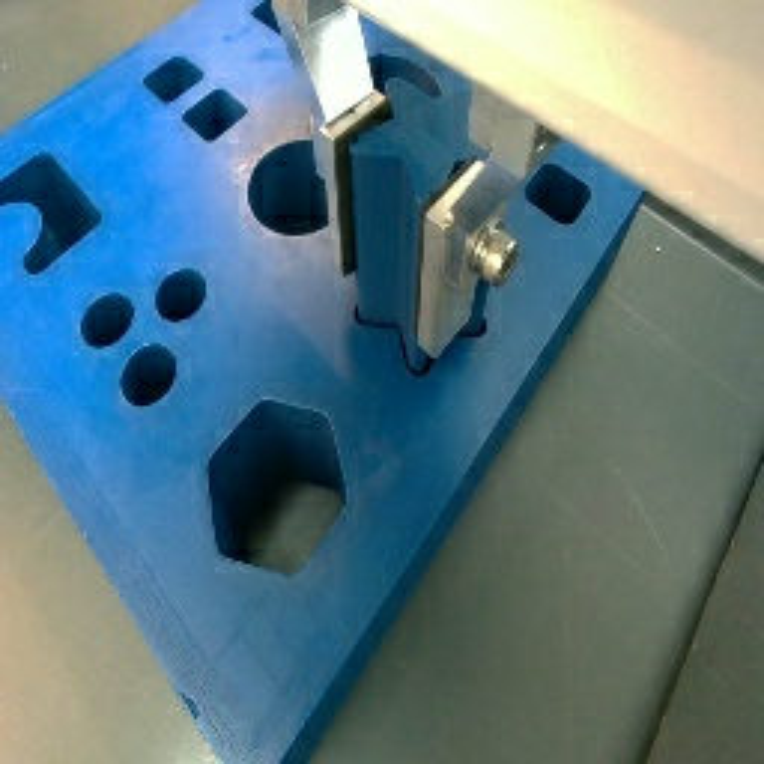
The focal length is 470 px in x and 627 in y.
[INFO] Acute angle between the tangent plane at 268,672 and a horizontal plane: 2°
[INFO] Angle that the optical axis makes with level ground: 59°
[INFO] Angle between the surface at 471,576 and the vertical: 90°
